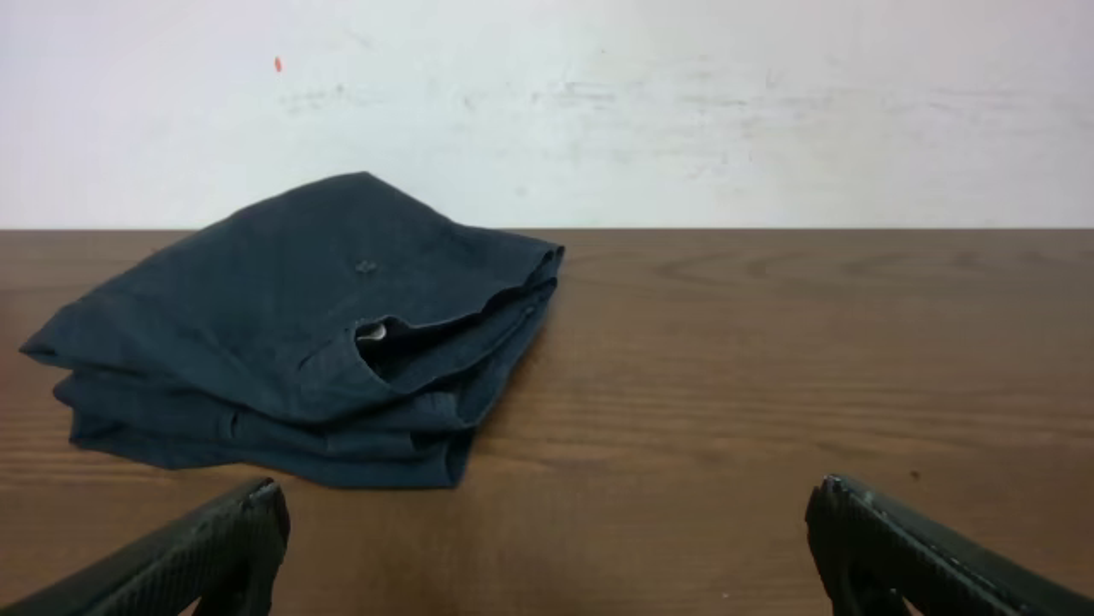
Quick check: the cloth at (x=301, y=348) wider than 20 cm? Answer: yes
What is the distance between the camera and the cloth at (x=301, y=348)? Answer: about 29.1 cm
